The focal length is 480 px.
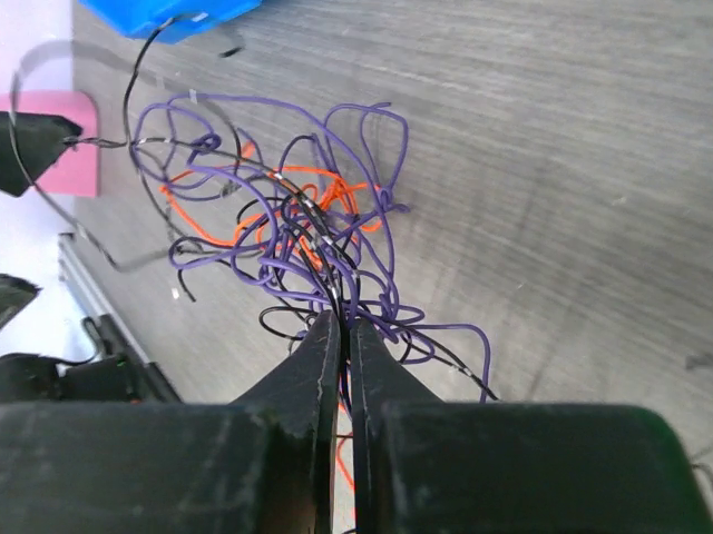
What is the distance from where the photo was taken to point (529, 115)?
179mm

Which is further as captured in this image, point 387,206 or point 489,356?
point 387,206

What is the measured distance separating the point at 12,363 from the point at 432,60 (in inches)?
18.85

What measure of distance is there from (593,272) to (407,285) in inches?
3.47

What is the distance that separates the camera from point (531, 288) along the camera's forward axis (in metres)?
0.188

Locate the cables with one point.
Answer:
[293,223]

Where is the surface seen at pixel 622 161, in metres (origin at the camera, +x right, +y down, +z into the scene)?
(0.088, -0.035, 0.159)

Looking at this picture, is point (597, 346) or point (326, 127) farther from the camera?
point (326, 127)

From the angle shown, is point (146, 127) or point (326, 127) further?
point (146, 127)

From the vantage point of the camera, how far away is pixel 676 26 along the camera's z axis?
0.143 metres

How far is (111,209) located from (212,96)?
0.265 metres

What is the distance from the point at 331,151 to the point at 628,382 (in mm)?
177

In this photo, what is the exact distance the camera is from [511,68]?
0.182 meters

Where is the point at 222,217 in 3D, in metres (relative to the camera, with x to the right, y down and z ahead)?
(-0.100, -0.037, 0.358)

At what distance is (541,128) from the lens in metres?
0.177

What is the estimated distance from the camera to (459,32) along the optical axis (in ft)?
0.644

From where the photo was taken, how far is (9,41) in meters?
0.579

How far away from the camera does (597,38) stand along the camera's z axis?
15.9cm
